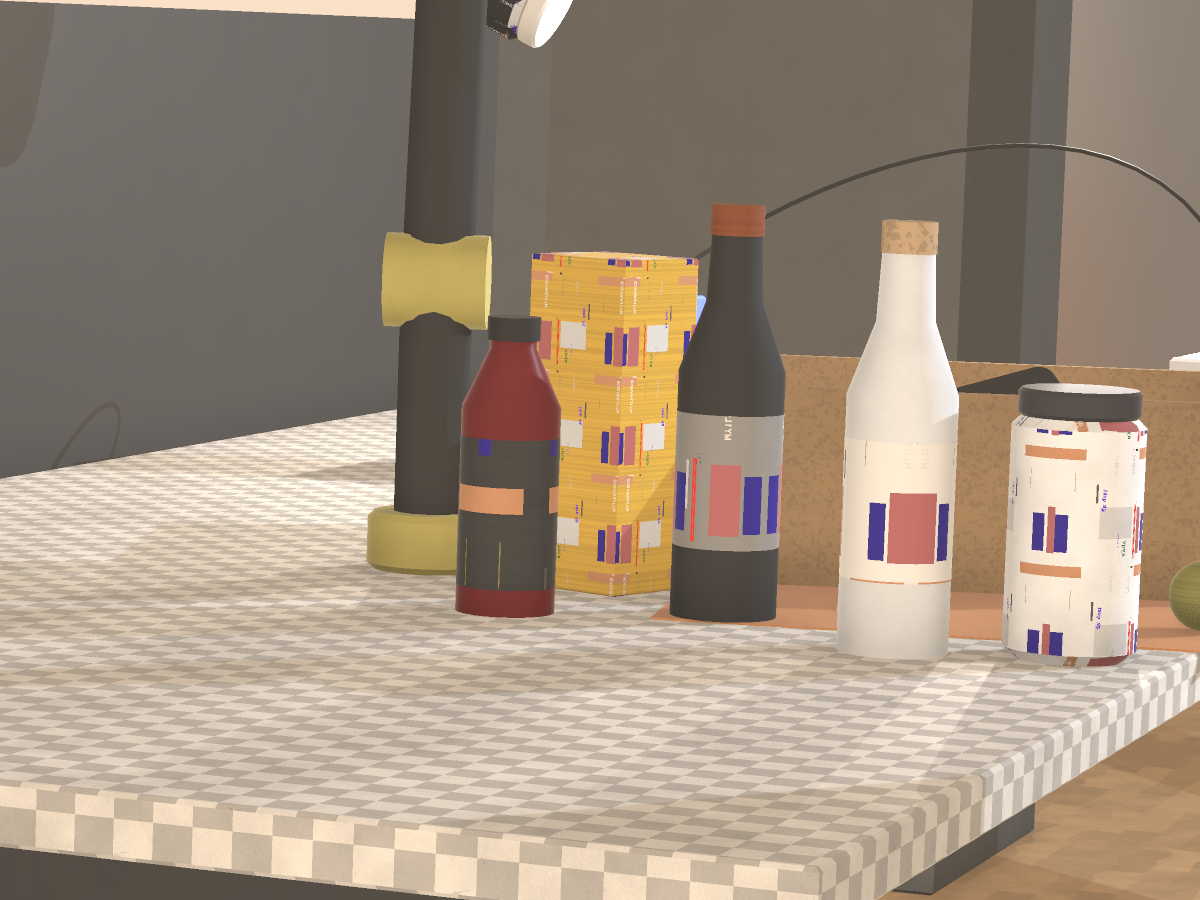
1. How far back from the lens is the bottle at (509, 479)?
It's about 2.33 m away.
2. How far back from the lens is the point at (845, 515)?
It's about 2.25 m away.
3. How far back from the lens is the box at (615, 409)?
It's about 2.43 m away.
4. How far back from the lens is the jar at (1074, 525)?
It's about 2.22 m away.
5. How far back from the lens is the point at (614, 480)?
It's about 2.44 m away.
